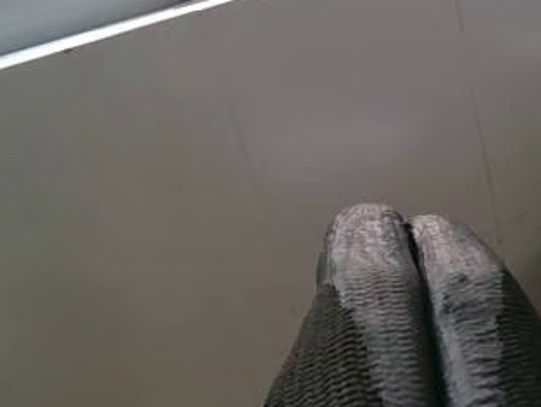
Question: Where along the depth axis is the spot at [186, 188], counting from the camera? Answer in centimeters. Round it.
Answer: 42 cm.

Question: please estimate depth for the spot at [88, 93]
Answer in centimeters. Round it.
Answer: 38 cm.

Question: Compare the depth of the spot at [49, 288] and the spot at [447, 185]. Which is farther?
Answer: The spot at [447, 185].

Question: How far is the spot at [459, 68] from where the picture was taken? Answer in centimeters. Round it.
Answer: 49 cm.

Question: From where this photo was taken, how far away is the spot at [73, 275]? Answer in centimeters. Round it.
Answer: Estimated at 40 cm.

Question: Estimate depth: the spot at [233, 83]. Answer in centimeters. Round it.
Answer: The depth is 41 cm.

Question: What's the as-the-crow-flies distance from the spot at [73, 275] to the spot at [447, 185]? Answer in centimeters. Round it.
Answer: Estimated: 27 cm.

